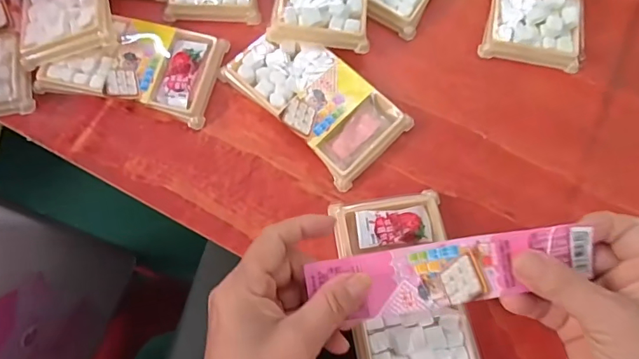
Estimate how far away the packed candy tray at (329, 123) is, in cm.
35.4
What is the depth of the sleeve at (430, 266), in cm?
27.0
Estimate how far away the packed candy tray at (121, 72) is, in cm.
36.0
